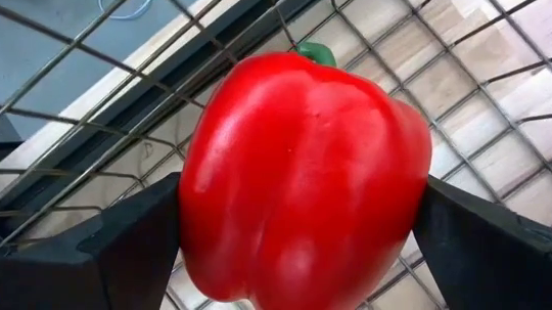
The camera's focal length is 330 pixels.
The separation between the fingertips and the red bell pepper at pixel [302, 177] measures 2.7 centimeters.
